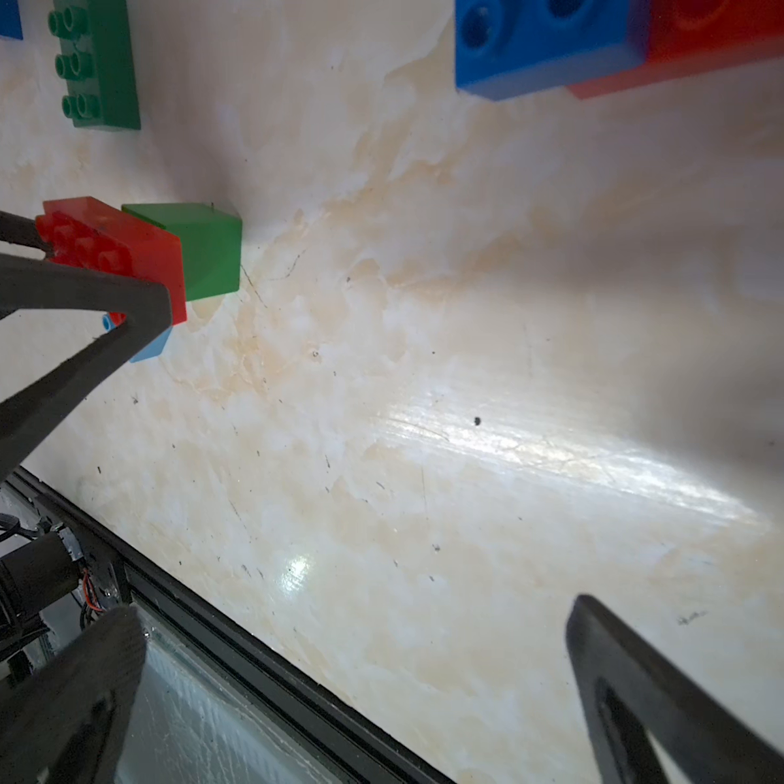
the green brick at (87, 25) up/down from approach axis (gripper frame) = Up 5 inches.
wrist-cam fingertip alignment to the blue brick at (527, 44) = Right 1 inch; up 4 inches.
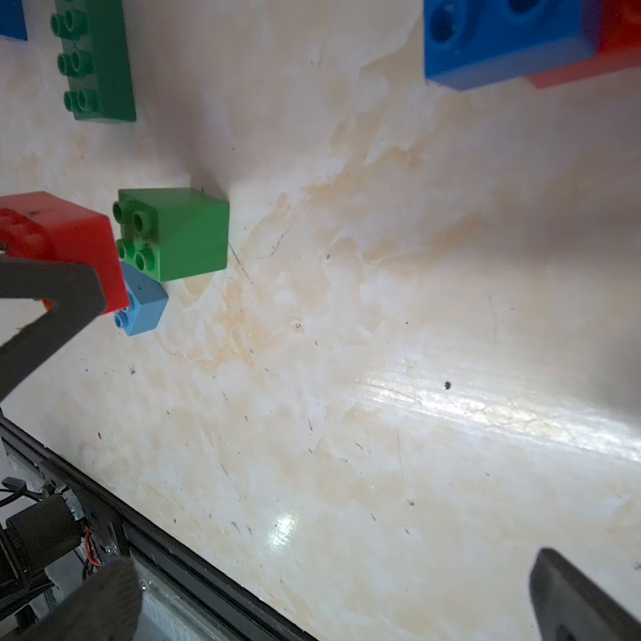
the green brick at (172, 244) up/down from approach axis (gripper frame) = Up 2 inches.
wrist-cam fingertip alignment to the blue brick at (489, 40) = Right 1 inch; up 4 inches.
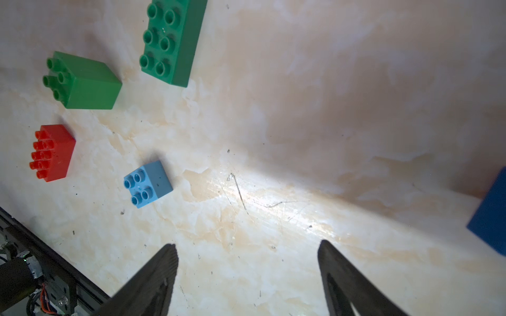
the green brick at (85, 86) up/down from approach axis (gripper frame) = Up 3 inches.
